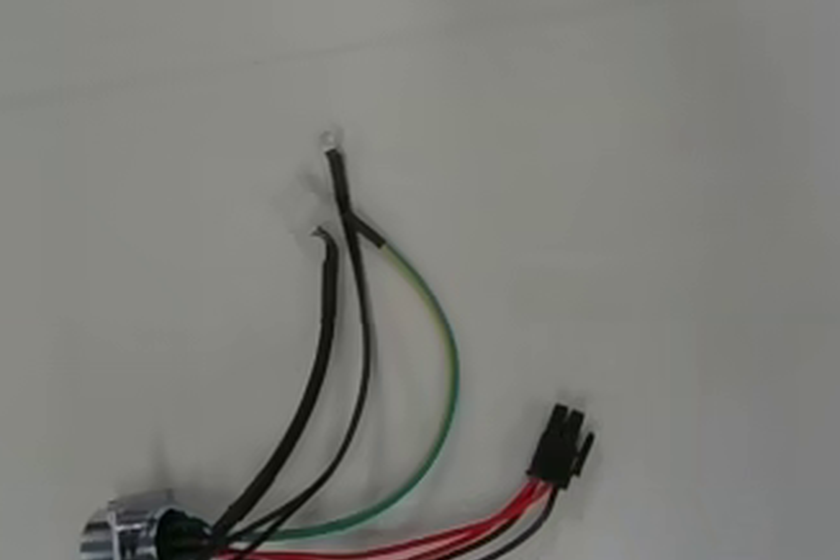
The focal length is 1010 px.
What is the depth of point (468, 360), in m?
0.351
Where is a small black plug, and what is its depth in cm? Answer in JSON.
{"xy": [563, 448], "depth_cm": 32.8}
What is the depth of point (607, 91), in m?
0.375
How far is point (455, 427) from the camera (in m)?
0.344
